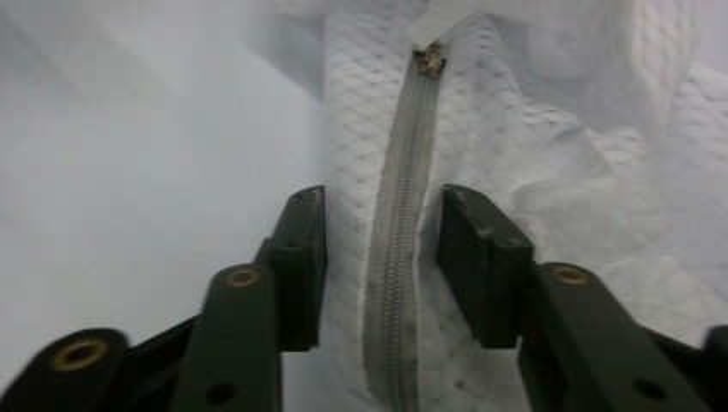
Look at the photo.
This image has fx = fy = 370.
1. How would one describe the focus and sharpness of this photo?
The photo is rather soft and slightly blurred, with little fine detail.
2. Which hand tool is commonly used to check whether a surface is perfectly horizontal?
A spirit level
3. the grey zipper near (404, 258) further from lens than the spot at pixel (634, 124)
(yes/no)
no
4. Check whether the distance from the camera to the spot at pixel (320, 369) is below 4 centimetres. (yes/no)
no
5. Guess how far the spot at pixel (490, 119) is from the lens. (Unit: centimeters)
The camera is 10.6 centimetres from the spot at pixel (490, 119).
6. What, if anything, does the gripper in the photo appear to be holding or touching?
The gripper's jaws appear to be touching a white textured fabric item, on either side of its grey zipper.
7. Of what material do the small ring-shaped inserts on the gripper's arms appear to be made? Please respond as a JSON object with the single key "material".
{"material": "brass-coloured metal"}
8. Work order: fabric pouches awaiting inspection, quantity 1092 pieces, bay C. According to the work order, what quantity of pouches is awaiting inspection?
1092 pieces
